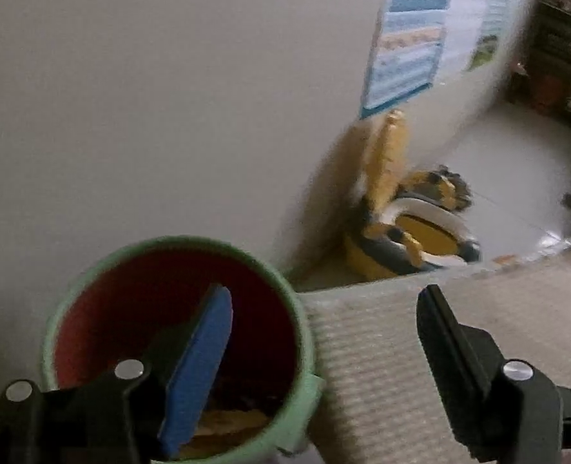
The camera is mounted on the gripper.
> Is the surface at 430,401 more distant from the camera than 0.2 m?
Yep.
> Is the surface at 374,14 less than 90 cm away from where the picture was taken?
Yep.
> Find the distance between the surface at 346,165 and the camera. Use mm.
Approximately 892 mm.
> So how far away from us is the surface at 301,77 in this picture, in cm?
Approximately 59.2 cm.
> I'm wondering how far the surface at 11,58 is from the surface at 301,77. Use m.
Approximately 0.437 m.
